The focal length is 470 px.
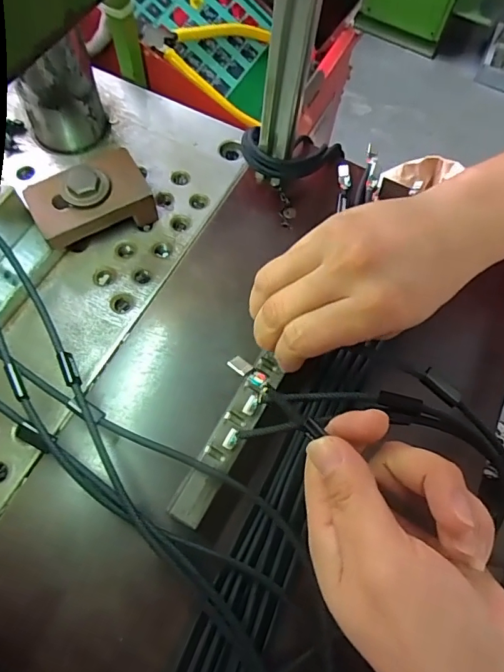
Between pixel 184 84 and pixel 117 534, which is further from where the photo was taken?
pixel 184 84

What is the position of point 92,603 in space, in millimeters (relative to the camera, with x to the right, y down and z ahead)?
(-80, 135, 240)

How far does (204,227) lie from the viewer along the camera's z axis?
0.338 m

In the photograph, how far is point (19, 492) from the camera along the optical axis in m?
0.260

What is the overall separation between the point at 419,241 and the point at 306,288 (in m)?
0.058

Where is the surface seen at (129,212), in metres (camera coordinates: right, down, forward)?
(-0.081, -0.082, 0.315)

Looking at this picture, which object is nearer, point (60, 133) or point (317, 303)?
point (317, 303)

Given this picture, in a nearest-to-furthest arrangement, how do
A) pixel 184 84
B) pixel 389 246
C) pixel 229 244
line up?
pixel 389 246, pixel 229 244, pixel 184 84

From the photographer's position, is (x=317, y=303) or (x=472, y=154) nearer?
(x=317, y=303)

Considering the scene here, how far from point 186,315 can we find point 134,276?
0.047 meters

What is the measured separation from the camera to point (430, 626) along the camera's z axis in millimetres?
151

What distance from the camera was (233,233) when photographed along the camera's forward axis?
0.341 m

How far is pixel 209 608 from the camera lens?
0.227 m

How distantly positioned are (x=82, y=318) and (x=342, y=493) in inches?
7.95

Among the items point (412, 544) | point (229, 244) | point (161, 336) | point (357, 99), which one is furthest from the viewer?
point (357, 99)

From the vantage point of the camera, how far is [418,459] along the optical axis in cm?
18.9

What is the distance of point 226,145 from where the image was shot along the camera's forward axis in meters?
0.376

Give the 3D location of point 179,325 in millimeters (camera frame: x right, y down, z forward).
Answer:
(-47, -7, 306)

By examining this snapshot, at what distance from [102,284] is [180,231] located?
6.6cm

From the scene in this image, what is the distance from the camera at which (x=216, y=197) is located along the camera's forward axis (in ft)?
1.145

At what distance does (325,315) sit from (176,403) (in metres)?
0.115

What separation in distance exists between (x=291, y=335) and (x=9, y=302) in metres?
0.186

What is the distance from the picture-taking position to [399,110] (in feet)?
5.596
